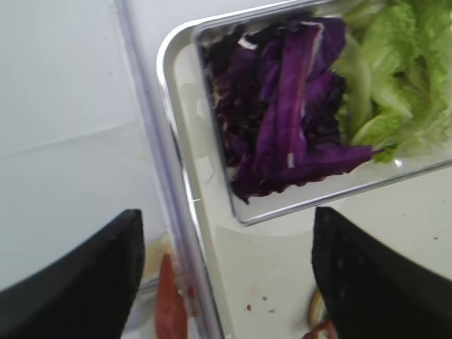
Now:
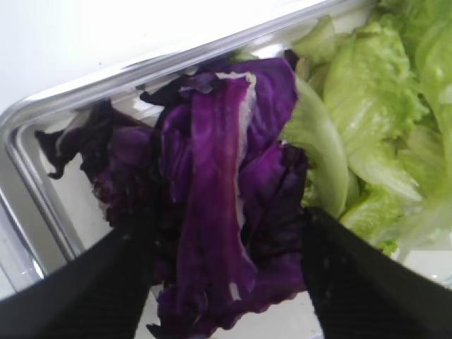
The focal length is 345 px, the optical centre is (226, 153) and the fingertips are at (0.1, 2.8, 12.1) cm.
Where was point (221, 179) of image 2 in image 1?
[297, 82]
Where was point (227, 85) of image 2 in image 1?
[307, 28]
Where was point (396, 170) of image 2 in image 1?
[399, 97]
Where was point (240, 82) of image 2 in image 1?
[315, 27]
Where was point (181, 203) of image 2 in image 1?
[265, 101]
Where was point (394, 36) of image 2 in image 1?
[408, 6]
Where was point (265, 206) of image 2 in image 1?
[316, 109]
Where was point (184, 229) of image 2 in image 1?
[266, 114]
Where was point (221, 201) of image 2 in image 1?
[294, 97]
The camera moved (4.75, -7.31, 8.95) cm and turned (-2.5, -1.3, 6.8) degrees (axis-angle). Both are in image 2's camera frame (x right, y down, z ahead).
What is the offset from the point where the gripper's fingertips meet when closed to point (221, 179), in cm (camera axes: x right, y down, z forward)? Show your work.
Same point in image 1: (297, 82)
Lens distortion: small
With the camera's turn undone = (297, 82) rotated by (2.5, 1.3, -6.8) degrees = (296, 57)
Shift in y = 57 - 179 = -122 px
Pixels from centre = 57 - 153 = -96 px
Depth = (focal length * move down - pixels from centre * move ahead) / shift = (345 * (-7.31) - (-96) * 8.95) / (-122) = (-2521.95 - (-859.2)) / (-122) = -1662.75 / (-122) = 13.6 cm
Right of the camera = (x - centre x) * depth / focal length = (221 - 226) * 13.6 / 345 = -0.2 cm
Down from the camera = (y - centre y) * depth / focal length = (179 - 153) * 13.6 / 345 = 1.0 cm
Offset = (right, down, depth) - fingertips = (-0.2, 1.0, 13.6) - (0.1, 2.8, 12.1) = (-0.3, -1.8, 1.5) cm
Between the fingers? no
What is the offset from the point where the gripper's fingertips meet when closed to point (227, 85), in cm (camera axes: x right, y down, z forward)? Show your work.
Same point in image 1: (307, 28)
Lens distortion: small
With the camera's turn undone = (307, 28) rotated by (2.5, 1.3, -6.8) degrees = (300, 1)
Shift in y = 1 - 85 = -84 px
Pixels from centre = 1 - 153 = -152 px
Depth = (focal length * move down - pixels from centre * move ahead) / shift = (345 * (-7.31) - (-152) * 8.95) / (-84) = (-2521.95 - (-1360.4)) / (-84) = -1161.55 / (-84) = 13.8 cm
Right of the camera = (x - centre x) * depth / focal length = (227 - 226) * 13.8 / 345 = 0.0 cm
Down from the camera = (y - centre y) * depth / focal length = (85 - 153) * 13.8 / 345 = -2.7 cm
Offset = (right, down, depth) - fingertips = (0.0, -2.7, 13.8) - (0.1, 2.8, 12.1) = (-0.1, -5.5, 1.7) cm
Between the fingers? no
